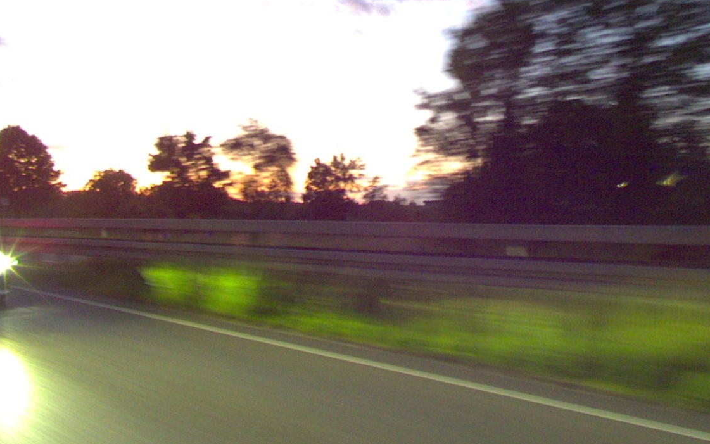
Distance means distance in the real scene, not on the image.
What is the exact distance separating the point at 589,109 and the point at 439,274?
14498mm

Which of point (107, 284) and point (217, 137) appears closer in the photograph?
point (107, 284)

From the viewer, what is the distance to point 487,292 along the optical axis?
8430 mm

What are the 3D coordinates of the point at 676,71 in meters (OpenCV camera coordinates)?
(9.26, -4.19, 17.48)

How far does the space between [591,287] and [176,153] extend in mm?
34696

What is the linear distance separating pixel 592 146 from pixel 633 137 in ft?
5.65

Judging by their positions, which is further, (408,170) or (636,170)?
(408,170)

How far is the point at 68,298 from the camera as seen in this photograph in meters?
10.7

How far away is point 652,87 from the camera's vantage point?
726 inches

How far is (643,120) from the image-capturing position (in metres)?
18.5

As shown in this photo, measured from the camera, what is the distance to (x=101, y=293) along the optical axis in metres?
10.9

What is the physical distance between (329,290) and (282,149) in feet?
78.5

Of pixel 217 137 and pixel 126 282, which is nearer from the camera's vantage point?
pixel 126 282

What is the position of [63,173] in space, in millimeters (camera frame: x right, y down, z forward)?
(-35701, -5826, 79911)

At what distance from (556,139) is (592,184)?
6.58 feet

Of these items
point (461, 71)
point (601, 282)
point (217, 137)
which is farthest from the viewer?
point (217, 137)

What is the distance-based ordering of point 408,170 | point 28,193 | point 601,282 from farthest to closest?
point 28,193, point 408,170, point 601,282

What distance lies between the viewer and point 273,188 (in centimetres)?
3564

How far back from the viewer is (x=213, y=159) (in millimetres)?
39021

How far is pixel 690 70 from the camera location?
1833 centimetres

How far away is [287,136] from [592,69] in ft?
60.5

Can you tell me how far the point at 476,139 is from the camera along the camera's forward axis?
21895 mm

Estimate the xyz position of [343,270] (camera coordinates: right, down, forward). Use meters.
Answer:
(-0.14, 0.65, 8.76)
